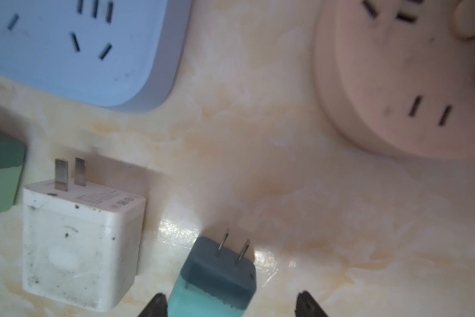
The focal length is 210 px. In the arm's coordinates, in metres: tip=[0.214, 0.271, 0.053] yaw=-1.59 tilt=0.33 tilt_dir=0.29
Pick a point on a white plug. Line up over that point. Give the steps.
White plug: at (79, 248)
Spot straight below the gripper: (231, 285)
Offset right in the image: about -0.076 m
Offset up in the image: about 0.020 m
Image right, in the arm's axes = (cos(yaw), sin(yaw)) = (cos(-1.59), sin(-1.59)) = (-0.019, -1.000)
Image up, in the arm's axes = (-sin(yaw), cos(yaw)) = (1.000, -0.019)
Move = offset right * image right + offset up * image up = -0.076 * (-0.019, -1.000) + 0.020 * (1.000, -0.019) = (0.021, 0.076) m
New position = tip + move = (0.214, 0.271) + (0.021, 0.076) = (0.235, 0.347) m
Length of the move = sqrt(0.021^2 + 0.076^2) = 0.079 m
Already lined up (within 0.02 m)? 0.079 >= 0.02, so no
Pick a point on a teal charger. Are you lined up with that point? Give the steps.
Teal charger: at (211, 299)
Spot straight below the gripper: (231, 285)
Offset right in the image: about -0.010 m
Offset up in the image: about -0.008 m
Image right, in the arm's axes = (cos(yaw), sin(yaw)) = (cos(-1.59), sin(-1.59)) = (-0.019, -1.000)
Image up, in the arm's axes = (-sin(yaw), cos(yaw)) = (1.000, -0.019)
Move = offset right * image right + offset up * image up = -0.010 * (-0.019, -1.000) + (-0.008) * (1.000, -0.019) = (-0.008, 0.010) m
New position = tip + move = (0.214, 0.271) + (-0.008, 0.010) = (0.206, 0.281) m
Length of the move = sqrt((-0.008)^2 + 0.010^2) = 0.013 m
Lined up (within 0.02 m)? 0.013 < 0.02, so yes
